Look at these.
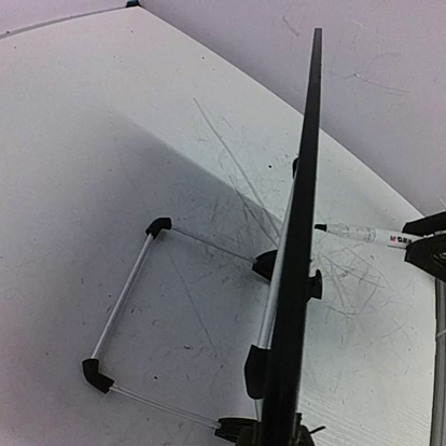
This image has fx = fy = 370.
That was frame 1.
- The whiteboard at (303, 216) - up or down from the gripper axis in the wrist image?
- Up.
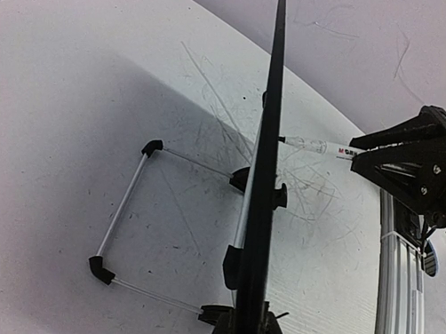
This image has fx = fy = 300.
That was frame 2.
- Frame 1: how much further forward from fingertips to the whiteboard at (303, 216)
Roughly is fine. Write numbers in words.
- One inch.
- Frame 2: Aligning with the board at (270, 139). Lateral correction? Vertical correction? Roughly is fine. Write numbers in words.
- Zero inches to the right, two inches up.
